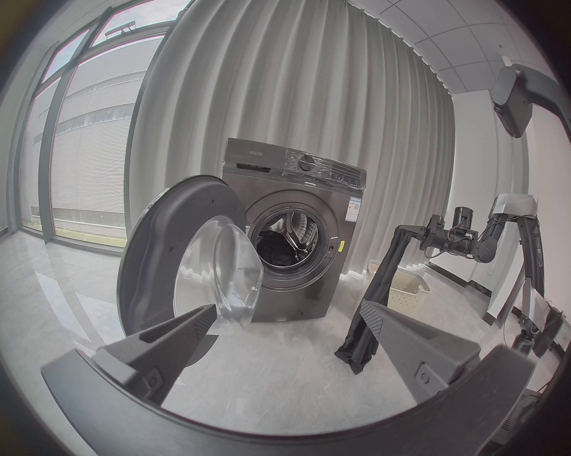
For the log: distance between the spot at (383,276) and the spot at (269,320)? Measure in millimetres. 615 millimetres
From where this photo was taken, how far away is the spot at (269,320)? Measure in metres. 0.731 metres
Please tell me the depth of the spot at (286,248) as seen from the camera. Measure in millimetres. 865 millimetres
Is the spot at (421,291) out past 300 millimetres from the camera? Yes
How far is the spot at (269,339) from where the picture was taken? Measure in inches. 25.3 inches
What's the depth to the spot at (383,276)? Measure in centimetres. 36.5 centimetres
